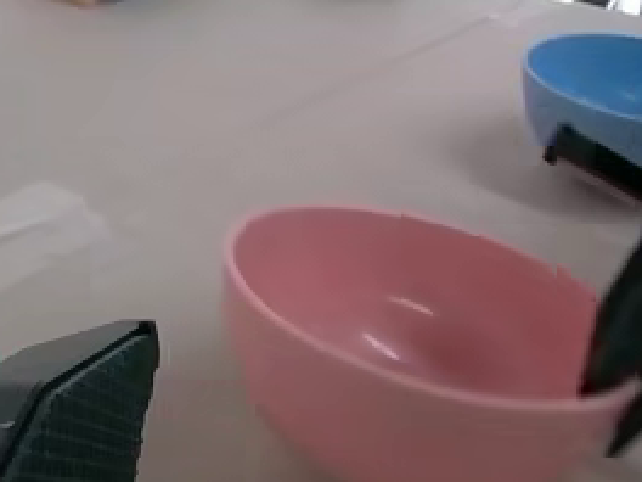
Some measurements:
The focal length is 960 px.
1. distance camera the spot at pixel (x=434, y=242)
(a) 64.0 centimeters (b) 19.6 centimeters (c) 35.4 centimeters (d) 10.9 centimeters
c
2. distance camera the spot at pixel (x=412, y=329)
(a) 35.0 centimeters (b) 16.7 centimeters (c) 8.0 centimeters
a
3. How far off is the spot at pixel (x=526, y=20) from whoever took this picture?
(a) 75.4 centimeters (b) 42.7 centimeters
a
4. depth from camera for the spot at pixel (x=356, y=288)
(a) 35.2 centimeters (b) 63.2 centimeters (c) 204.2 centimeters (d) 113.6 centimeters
a
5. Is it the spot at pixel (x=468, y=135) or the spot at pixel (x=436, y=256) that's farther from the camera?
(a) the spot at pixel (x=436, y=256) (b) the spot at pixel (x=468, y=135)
b
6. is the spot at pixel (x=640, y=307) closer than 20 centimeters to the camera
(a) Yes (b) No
b
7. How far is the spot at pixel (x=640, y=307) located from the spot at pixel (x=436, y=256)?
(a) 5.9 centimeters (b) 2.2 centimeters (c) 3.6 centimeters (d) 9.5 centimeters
d
